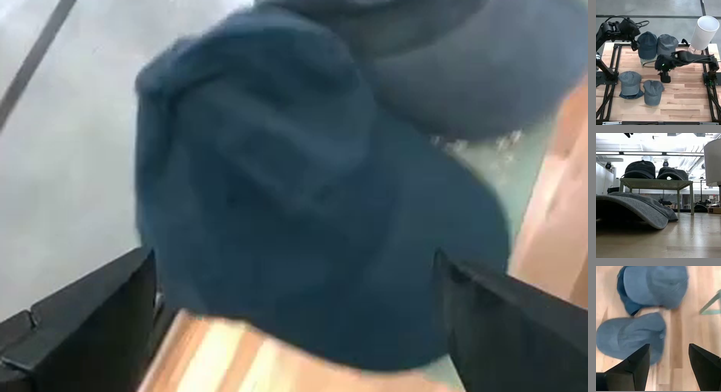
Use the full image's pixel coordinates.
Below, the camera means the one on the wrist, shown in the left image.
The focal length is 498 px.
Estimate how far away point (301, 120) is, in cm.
26.1
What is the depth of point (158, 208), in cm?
24.2
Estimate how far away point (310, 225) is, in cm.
24.9
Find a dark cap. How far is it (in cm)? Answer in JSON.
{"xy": [296, 192], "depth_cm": 24.8}
